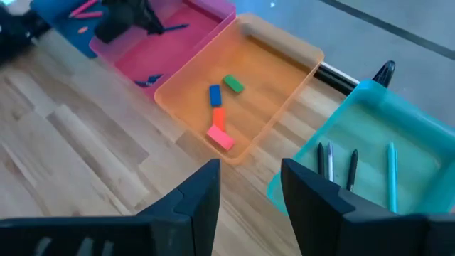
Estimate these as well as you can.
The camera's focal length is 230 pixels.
am i left of the blue eraser seen at 215,89
no
Which is closest to the gripper fingers — the orange bin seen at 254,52 or the pink-red eraser seen at 215,134?
the pink-red eraser
Tell me the distance from the viewpoint to the blue eraser seen at 215,89.
~45.5 cm
